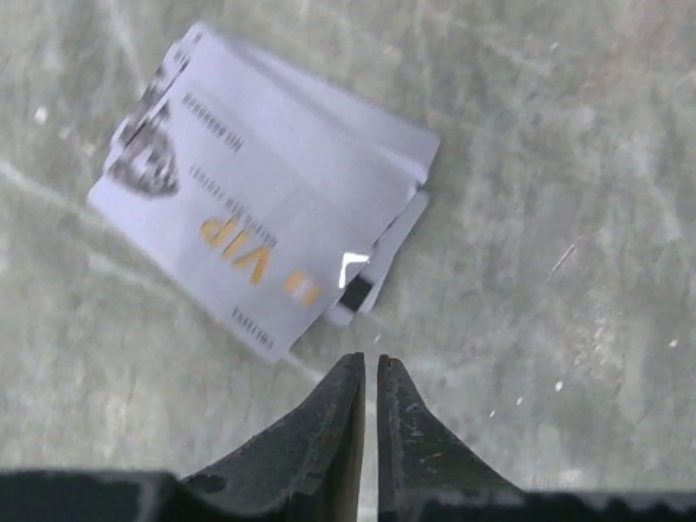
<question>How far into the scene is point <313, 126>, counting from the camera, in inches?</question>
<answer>8.5 in.</answer>
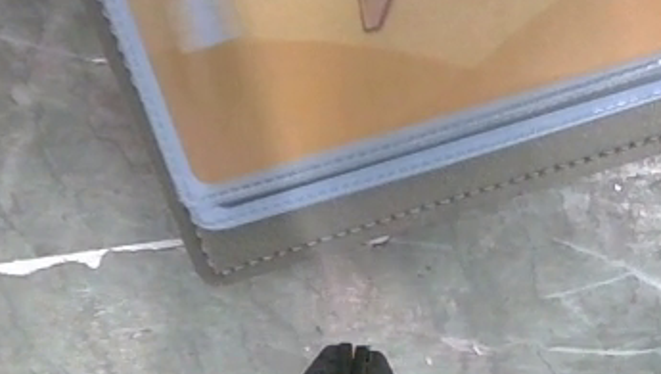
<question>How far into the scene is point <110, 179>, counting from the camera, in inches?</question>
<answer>6.4 in.</answer>
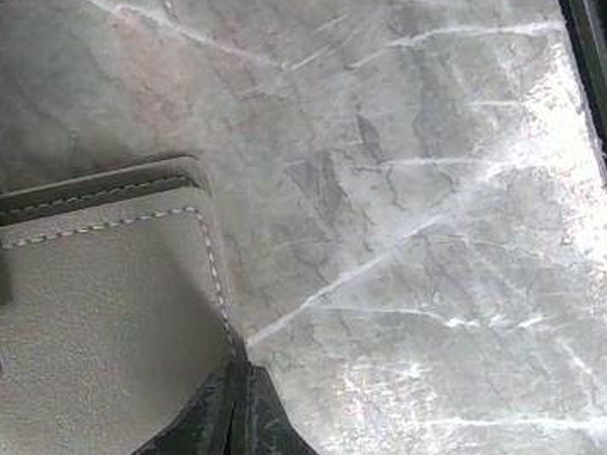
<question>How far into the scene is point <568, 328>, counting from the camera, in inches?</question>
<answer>6.4 in.</answer>
